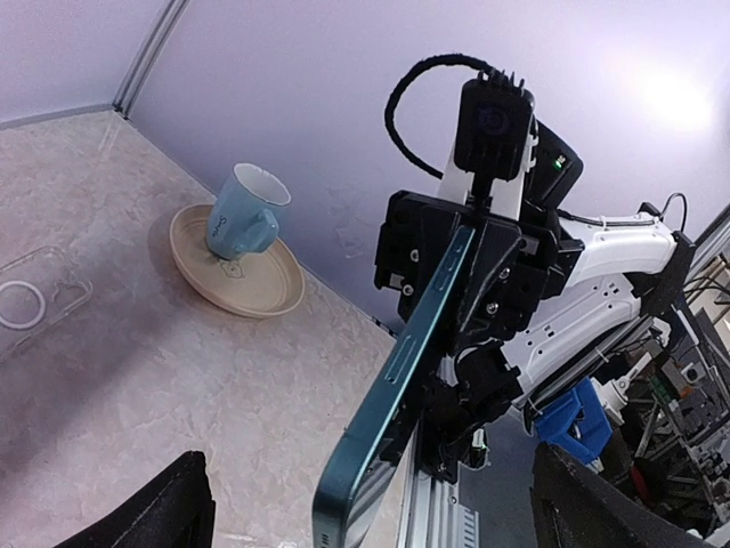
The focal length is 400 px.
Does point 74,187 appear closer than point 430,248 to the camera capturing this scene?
No

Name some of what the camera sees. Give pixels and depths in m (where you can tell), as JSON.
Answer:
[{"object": "pale blue cup", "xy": [245, 218], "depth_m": 0.463}, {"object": "cream plate", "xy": [280, 291], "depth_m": 0.545}, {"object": "clear phone case", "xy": [34, 301]}]

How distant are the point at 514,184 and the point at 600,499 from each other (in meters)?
0.184

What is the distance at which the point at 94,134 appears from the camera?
1.642 ft

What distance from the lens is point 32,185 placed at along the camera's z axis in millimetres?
356

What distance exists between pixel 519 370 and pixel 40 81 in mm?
794

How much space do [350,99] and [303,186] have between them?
167 millimetres

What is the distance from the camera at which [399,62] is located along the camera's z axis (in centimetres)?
56.1

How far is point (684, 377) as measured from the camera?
65.8 centimetres

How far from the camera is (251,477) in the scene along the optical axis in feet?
1.056

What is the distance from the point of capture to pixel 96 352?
0.302 m

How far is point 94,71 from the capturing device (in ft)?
1.669

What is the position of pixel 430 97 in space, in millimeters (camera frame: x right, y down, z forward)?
(98, -271, 573)

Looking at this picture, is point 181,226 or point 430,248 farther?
point 181,226

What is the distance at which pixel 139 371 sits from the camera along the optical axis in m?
0.321

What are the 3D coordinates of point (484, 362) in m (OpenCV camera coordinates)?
(0.153, 0.114, 0.501)

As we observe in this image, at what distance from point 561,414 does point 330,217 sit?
0.594 m

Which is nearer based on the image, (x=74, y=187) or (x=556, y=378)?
(x=74, y=187)
